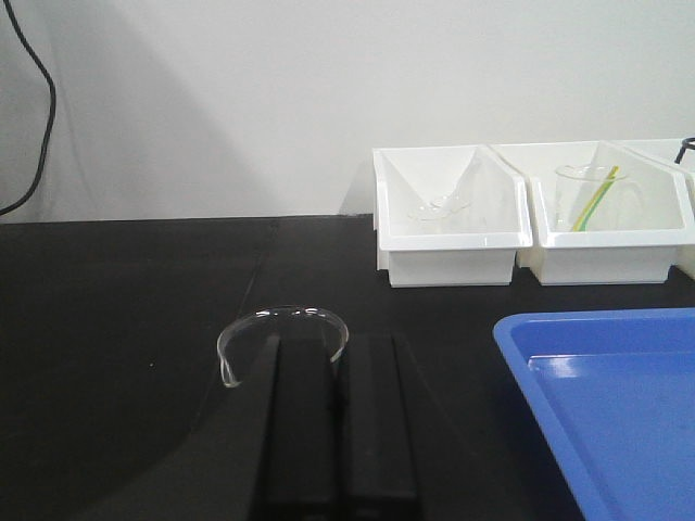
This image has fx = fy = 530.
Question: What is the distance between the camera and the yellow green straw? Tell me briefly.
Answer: 62.1 centimetres or so.

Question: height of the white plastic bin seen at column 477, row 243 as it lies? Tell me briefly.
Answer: Its top is 10.7 centimetres up.

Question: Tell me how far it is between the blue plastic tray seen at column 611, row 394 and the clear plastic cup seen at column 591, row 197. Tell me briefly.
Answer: ~26.7 centimetres

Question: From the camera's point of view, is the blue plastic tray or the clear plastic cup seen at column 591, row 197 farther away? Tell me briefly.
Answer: That's the clear plastic cup.

